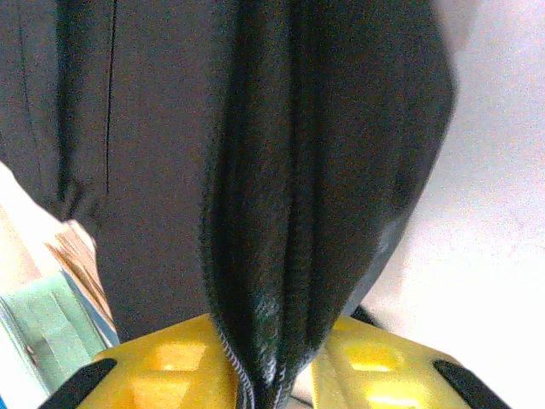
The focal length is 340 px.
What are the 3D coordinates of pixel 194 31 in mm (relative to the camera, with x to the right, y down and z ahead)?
(-36, -82, 157)

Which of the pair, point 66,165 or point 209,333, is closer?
point 209,333

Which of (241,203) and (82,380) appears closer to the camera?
(82,380)

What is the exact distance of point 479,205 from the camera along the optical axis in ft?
0.35

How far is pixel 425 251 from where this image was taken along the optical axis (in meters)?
0.12

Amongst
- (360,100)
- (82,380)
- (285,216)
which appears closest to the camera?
(82,380)

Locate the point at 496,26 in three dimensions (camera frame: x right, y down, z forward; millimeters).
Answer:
(61, -48, 89)

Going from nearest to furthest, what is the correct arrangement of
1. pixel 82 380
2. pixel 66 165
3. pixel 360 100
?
1. pixel 82 380
2. pixel 360 100
3. pixel 66 165

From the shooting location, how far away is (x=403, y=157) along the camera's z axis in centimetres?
11.3

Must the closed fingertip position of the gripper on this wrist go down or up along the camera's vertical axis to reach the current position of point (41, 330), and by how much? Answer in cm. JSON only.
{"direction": "down", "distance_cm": 13.6}

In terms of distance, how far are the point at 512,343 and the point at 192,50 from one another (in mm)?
181

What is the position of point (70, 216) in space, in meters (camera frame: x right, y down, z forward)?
(-0.202, 0.012, 0.334)

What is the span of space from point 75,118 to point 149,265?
137 millimetres

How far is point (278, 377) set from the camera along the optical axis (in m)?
0.07

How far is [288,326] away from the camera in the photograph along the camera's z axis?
74 millimetres

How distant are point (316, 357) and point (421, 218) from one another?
0.07 meters

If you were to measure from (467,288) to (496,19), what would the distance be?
3.37 inches

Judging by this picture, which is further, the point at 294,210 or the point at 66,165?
the point at 66,165

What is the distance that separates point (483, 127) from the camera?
99 mm

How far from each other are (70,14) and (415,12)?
0.769 feet

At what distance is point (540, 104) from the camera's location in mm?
89

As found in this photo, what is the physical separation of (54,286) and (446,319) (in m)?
0.53

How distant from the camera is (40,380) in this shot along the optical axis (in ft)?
1.41

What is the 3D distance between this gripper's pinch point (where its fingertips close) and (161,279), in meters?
0.18

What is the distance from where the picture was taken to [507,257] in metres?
0.11

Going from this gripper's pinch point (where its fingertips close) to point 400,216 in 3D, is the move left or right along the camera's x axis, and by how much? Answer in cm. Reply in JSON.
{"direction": "right", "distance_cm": 4.6}

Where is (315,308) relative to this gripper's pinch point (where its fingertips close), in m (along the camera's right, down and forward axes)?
(0.009, -0.009, -0.014)
